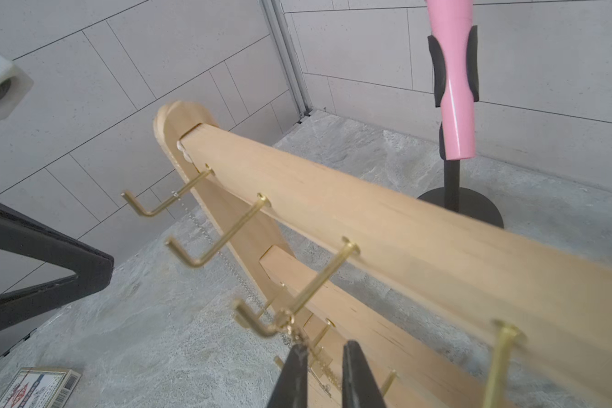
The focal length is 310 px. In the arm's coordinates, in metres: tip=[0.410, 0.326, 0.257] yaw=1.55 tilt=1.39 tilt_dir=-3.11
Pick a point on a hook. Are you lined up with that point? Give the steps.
Hook: pixel (192, 183)
Spot straight below the gripper: (325, 355)
Offset right in the picture ≈ -0.054 m
Offset up in the picture ≈ 0.064 m
Picture right, in the arm's axes = (cos(yaw), sin(yaw)) = (cos(1.55), sin(1.55)) = (0.021, 1.000)
Picture up, in the arm's axes = (-sin(yaw), cos(yaw)) = (-1.000, 0.021)
Move = offset right × picture right + offset up × picture up = -0.054 × (0.021, 1.000) + 0.064 × (-1.000, 0.021) = (-0.065, -0.053) m
Target = tip + move = (0.410, 0.326) + (-0.065, -0.053) = (0.345, 0.273) m
Distance to move = √((-0.065)² + (-0.053)²) = 0.084 m
Lined up (within 0.02 m)? 0.084 ≥ 0.02, so no
